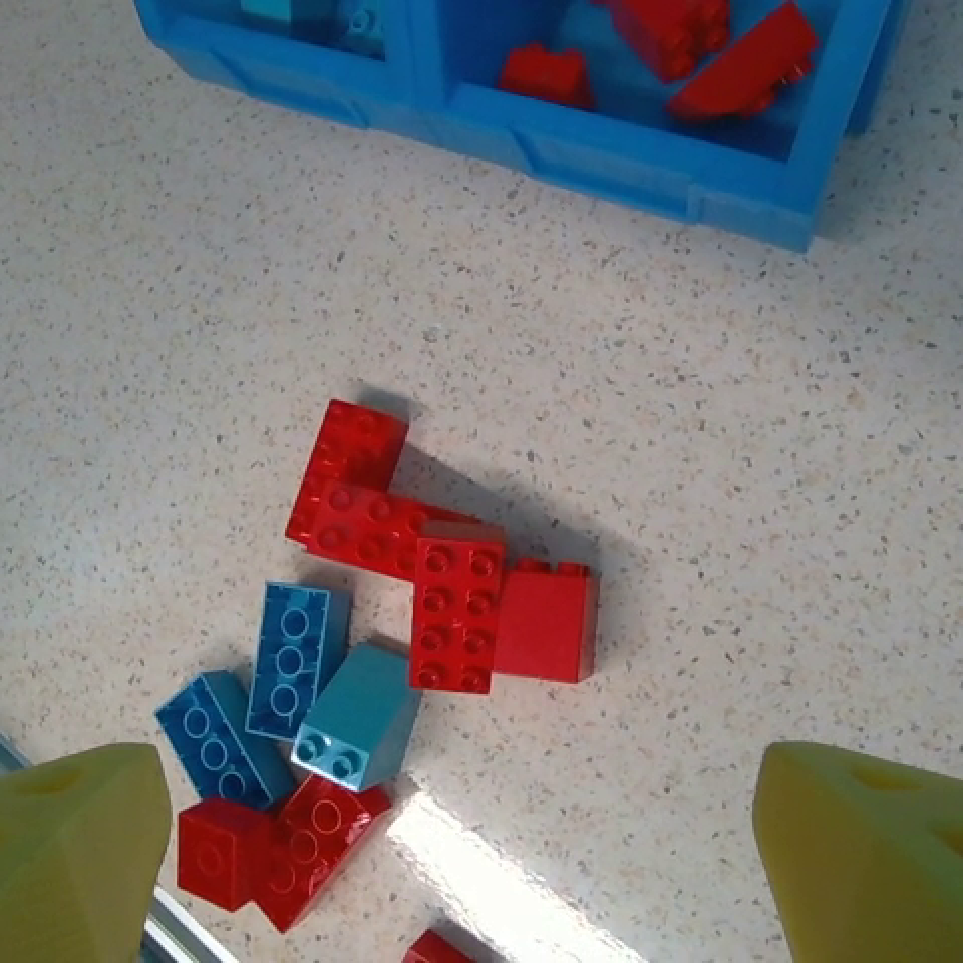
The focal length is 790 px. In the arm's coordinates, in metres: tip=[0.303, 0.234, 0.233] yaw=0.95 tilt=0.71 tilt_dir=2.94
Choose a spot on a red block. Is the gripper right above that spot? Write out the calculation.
Red block: pixel (460, 552)
Spot straight below the gripper: (648, 677)
Offset right in the picture ≈ -0.059 m
Offset up in the picture ≈ 0.046 m
Picture right, in the arm's axes = (cos(yaw), sin(yaw)) = (cos(0.95), sin(0.95)) = (0.582, 0.813)
Picture up, in the arm's axes = (-sin(yaw), cos(yaw)) = (-0.813, 0.582)
Move = offset right × picture right + offset up × picture up = -0.059 × (0.582, 0.813) + 0.046 × (-0.813, 0.582) = (-0.072, -0.021) m
New position = tip + move = (0.303, 0.234) + (-0.072, -0.021) = (0.231, 0.213) m
Distance to move = √((-0.072)² + (-0.021)²) = 0.075 m
Lined up (within 0.02 m)? 0.075 ≥ 0.02, so no
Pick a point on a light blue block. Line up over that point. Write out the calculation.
Light blue block: pixel (354, 737)
Spot straight below the gripper: (648, 677)
Offset right in the picture ≈ -0.107 m
Offset up in the picture ≈ -0.021 m
Picture right, in the arm's axes = (cos(yaw), sin(yaw)) = (cos(0.95), sin(0.95)) = (0.582, 0.813)
Picture up, in the arm's axes = (-sin(yaw), cos(yaw)) = (-0.813, 0.582)
Move = offset right × picture right + offset up × picture up = -0.107 × (0.582, 0.813) + (-0.021) × (-0.813, 0.582) = (-0.045, -0.099) m
New position = tip + move = (0.303, 0.234) + (-0.045, -0.099) = (0.258, 0.135) m
Distance to move = √((-0.045)² + (-0.099)²) = 0.109 m
Lined up to begin with (within 0.02 m)? 0.109 ≥ 0.02, so no
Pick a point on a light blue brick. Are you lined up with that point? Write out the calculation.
Light blue brick: pixel (305, 620)
Spot straight below the gripper: (648, 677)
Offset right in the picture ≈ -0.142 m
Offset up in the picture ≈ 0.023 m
Picture right, in the arm's axes = (cos(yaw), sin(yaw)) = (cos(0.95), sin(0.95)) = (0.582, 0.813)
Picture up, in the arm's axes = (-sin(yaw), cos(yaw)) = (-0.813, 0.582)
Move = offset right × picture right + offset up × picture up = -0.142 × (0.582, 0.813) + 0.023 × (-0.813, 0.582) = (-0.101, -0.102) m
New position = tip + move = (0.303, 0.234) + (-0.101, -0.102) = (0.202, 0.132) m
Distance to move = √((-0.101)² + (-0.102)²) = 0.144 m
Lined up (within 0.02 m)? 0.144 ≥ 0.02, so no
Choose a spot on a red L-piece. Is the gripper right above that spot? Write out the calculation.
Red L-piece: pixel (769, 59)
Spot straight below the gripper: (648, 677)
Offset right in the picture ≈ 0.059 m
Offset up in the picture ≈ 0.220 m
Picture right, in the arm's axes = (cos(yaw), sin(yaw)) = (cos(0.95), sin(0.95)) = (0.582, 0.813)
Picture up, in the arm's axes = (-sin(yaw), cos(yaw)) = (-0.813, 0.582)
Move = offset right × picture right + offset up × picture up = 0.059 × (0.582, 0.813) + 0.220 × (-0.813, 0.582) = (-0.145, 0.176) m
New position = tip + move = (0.303, 0.234) + (-0.145, 0.176) = (0.158, 0.410) m
Distance to move = √((-0.145)² + 0.176²) = 0.228 m
Lined up (within 0.02 m)? 0.228 ≥ 0.02, so no
